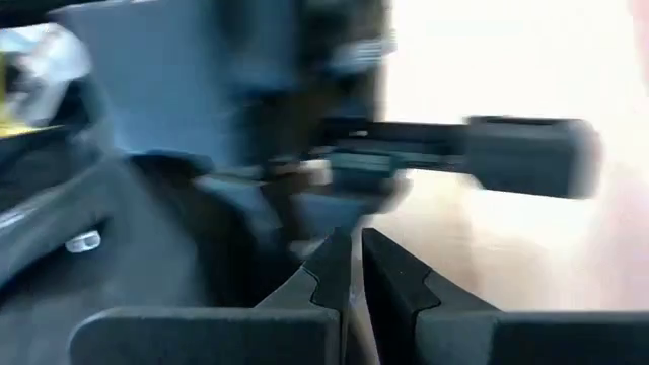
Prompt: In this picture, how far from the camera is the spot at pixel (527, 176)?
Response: ~9.4 centimetres

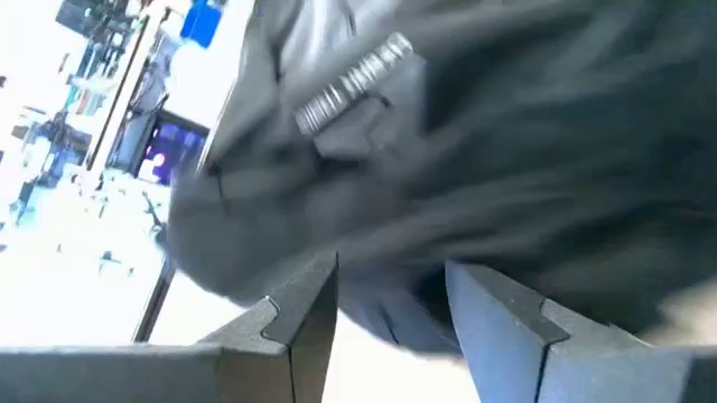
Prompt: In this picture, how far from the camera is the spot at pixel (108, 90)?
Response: ~238.3 centimetres

